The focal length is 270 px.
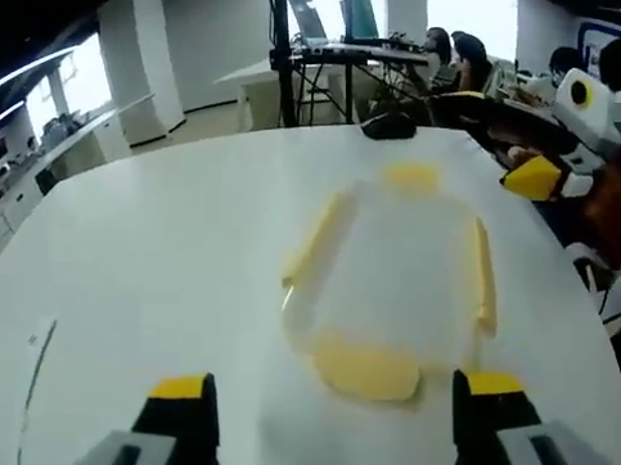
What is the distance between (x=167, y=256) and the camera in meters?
0.258

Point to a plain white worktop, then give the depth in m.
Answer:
(145,252), 0.268 m

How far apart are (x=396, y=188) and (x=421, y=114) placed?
5.268 feet

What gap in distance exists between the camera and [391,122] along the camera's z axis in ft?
1.374

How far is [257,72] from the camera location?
1.747 metres

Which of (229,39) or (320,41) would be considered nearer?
(320,41)

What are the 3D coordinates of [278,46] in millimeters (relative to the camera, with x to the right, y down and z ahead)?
(-87, -457, 549)

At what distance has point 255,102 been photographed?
87.37 inches

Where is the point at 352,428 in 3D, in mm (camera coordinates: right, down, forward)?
(23, 112, 124)

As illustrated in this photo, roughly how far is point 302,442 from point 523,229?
0.291m

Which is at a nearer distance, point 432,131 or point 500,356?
point 500,356

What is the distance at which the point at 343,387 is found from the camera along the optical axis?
14.4 centimetres

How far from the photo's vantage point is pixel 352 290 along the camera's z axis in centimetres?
20.1

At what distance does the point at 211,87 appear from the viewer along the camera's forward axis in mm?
4007

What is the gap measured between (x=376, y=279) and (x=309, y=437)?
12.8 centimetres

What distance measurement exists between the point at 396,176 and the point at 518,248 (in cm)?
17.3

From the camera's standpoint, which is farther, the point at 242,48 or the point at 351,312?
the point at 242,48

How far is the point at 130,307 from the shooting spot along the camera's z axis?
0.210m
